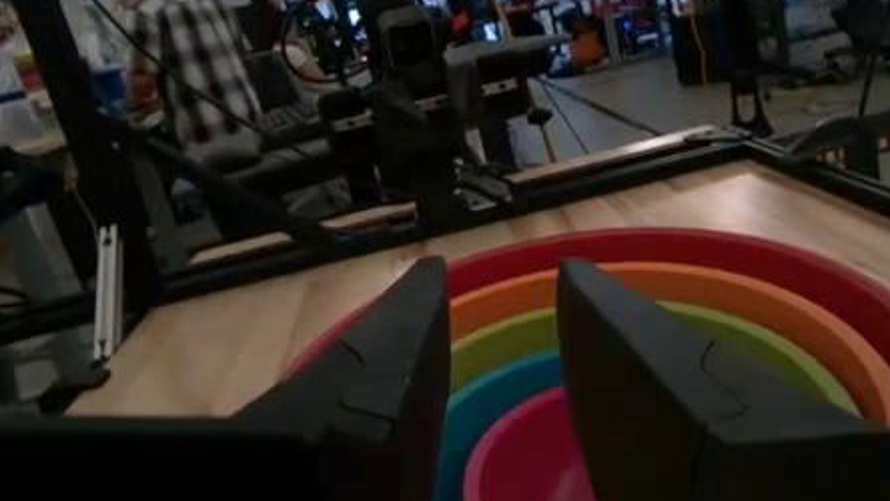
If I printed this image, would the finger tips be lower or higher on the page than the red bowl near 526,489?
Higher.
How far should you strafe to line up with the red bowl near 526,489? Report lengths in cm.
3 centimeters right.
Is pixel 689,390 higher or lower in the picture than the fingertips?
Lower.
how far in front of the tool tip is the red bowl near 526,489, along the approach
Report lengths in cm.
12 centimeters.
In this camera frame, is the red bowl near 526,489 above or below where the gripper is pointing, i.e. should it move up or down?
Down.
